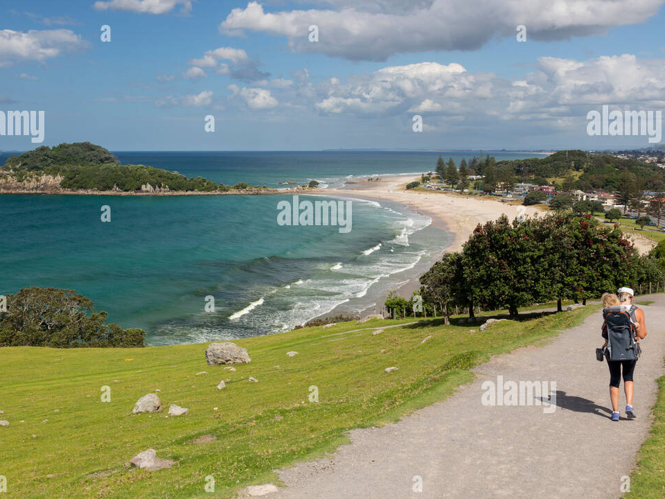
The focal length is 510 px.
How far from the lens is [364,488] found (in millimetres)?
11419

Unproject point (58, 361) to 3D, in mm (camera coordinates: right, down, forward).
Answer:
(-22387, 9148, 40889)

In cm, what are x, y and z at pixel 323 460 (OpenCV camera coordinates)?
(-25, 540, 1307)

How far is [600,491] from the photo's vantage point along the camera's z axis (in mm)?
10980

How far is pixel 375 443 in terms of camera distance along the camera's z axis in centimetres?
1408

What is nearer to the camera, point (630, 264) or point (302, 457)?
point (302, 457)

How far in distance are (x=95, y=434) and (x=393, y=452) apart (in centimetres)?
1393

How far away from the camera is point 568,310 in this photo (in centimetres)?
3662

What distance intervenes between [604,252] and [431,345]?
19.4 meters

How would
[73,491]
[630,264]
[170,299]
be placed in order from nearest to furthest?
1. [73,491]
2. [630,264]
3. [170,299]

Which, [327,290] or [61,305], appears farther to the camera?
[327,290]

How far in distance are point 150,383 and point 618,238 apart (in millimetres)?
36676

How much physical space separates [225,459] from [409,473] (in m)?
5.47

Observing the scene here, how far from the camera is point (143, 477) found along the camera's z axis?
45.6ft

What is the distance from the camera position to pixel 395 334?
38.2 m

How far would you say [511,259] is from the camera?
125ft

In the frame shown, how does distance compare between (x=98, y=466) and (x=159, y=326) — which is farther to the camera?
(x=159, y=326)

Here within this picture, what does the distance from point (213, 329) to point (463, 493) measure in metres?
53.3

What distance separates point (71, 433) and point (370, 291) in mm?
56554

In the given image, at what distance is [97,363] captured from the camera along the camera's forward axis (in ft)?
132

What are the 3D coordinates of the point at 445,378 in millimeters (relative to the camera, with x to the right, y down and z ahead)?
(4270, 4930, 19630)

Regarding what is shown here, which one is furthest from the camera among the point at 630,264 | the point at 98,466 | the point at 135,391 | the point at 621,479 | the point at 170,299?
the point at 170,299

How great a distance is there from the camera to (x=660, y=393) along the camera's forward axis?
17399 mm
